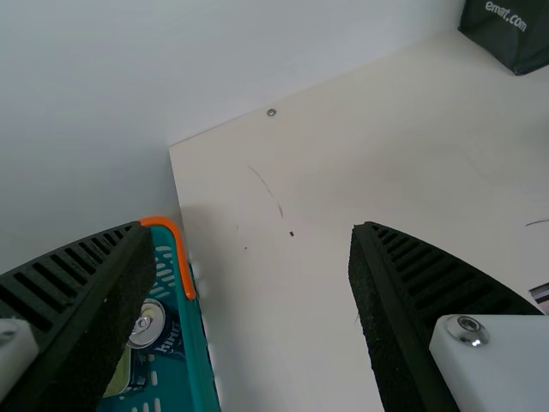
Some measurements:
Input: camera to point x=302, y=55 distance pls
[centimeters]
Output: about 46.8 centimeters
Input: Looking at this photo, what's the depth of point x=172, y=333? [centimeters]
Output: about 37.7 centimeters
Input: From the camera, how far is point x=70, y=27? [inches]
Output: about 14.0 inches
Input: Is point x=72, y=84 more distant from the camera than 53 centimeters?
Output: no
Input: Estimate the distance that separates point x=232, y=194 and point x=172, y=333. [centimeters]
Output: about 18.4 centimeters
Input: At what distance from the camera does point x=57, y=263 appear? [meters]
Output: about 0.092 meters
